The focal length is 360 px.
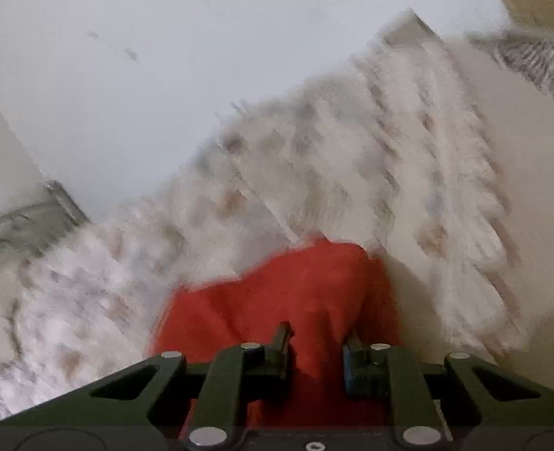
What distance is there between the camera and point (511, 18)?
966mm

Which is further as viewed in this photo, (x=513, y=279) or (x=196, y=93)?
(x=196, y=93)

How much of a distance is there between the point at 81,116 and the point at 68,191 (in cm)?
49.2

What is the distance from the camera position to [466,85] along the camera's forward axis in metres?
0.397

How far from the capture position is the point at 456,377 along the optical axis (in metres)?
0.073

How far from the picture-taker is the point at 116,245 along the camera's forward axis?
27.46 inches

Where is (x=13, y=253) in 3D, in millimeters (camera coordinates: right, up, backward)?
(-1343, -120, -1490)

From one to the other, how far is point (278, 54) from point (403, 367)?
1.387 meters

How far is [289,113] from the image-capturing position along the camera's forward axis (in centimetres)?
62.4

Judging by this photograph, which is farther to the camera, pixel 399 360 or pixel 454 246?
pixel 454 246

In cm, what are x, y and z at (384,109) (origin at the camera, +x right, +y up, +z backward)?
(14.3, 15.9, -46.3)

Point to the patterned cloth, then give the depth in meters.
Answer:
[350,160], 0.447 meters

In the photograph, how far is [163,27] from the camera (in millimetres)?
1291

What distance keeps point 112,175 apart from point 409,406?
192.0cm

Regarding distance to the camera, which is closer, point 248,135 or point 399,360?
point 399,360

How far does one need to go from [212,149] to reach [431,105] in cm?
41.4

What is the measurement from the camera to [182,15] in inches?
49.38

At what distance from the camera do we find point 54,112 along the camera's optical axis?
1599 millimetres

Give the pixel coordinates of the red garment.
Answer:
(311, 297)
